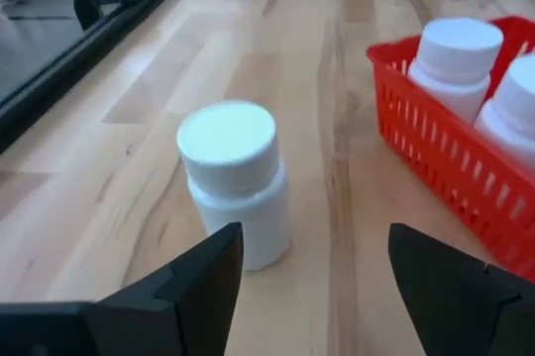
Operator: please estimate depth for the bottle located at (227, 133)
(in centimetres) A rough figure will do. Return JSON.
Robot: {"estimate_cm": 11}
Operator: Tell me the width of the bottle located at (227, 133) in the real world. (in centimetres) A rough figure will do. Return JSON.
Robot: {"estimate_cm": 4}
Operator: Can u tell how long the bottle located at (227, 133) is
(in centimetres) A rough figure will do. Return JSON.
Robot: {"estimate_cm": 8}
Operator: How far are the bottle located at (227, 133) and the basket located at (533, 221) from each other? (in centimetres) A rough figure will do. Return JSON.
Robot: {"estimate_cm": 11}
